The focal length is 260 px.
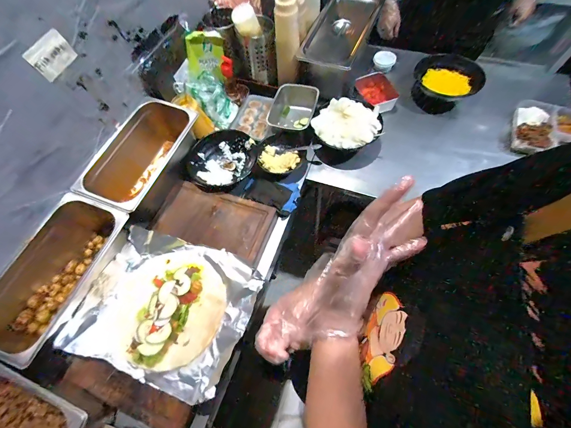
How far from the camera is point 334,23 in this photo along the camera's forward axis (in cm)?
79.9

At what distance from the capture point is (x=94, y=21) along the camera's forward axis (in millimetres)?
545

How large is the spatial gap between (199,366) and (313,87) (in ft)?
2.636

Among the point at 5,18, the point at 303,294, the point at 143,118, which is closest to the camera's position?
the point at 303,294

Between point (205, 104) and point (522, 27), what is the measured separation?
1241 mm

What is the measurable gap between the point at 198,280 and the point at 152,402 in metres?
0.251

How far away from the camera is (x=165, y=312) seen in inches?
20.81

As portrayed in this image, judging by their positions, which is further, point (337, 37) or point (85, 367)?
point (337, 37)

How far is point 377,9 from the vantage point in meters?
0.924

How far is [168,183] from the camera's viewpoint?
686mm

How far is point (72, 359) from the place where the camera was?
51.5cm

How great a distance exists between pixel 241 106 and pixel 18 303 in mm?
769

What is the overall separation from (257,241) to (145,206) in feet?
0.970

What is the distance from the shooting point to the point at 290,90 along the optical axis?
0.826 metres

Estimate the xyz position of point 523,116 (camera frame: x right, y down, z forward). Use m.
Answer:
(0.671, -0.276, 0.724)

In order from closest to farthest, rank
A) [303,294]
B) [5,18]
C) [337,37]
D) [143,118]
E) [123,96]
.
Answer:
[303,294] < [5,18] < [123,96] < [143,118] < [337,37]

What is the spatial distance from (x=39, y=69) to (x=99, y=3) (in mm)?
195

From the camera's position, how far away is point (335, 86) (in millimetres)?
792

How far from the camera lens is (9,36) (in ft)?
1.467

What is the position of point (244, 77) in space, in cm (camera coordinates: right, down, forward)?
(-13.3, -44.2, 83.0)

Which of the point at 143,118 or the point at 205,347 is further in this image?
the point at 143,118

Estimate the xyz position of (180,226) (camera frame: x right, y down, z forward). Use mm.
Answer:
(-265, 31, 648)

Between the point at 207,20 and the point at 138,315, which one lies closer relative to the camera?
the point at 138,315
